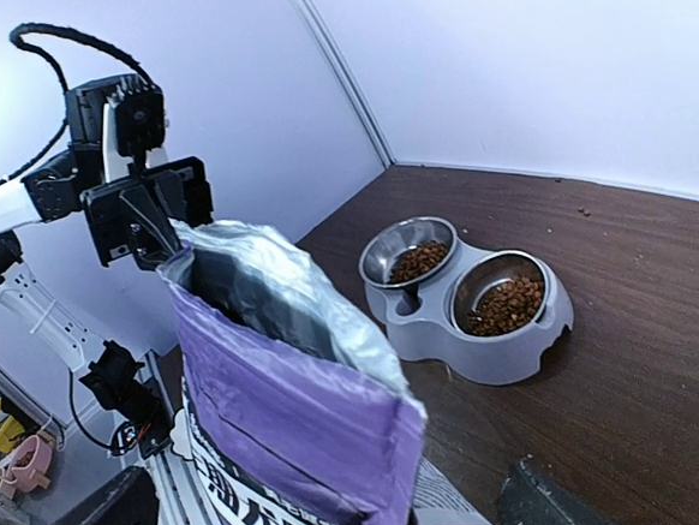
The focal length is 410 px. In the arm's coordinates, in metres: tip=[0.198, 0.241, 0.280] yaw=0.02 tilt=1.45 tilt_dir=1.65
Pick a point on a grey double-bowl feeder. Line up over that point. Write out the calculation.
Grey double-bowl feeder: at (425, 309)
Going straight down, the gripper lands: below the picture
Error right in the picture ≈ 0.024 m
Error up in the picture ≈ 0.314 m
Picture right, in the arm's axes = (cos(yaw), sin(yaw)) = (cos(0.02), sin(0.02)) = (1.000, 0.020)
Picture up, in the arm's axes = (-sin(yaw), cos(yaw)) = (-0.020, 1.000)
Move = error right × picture right + error up × picture up = 0.024 × (1.000, 0.020) + 0.314 × (-0.020, 1.000) = (0.018, 0.314) m
Target = tip + move = (0.198, 0.241) + (0.018, 0.314) = (0.216, 0.555) m
Distance to move = √(0.018² + 0.314²) = 0.315 m
Already lined up (within 0.02 m)? 0.315 ≥ 0.02, so no
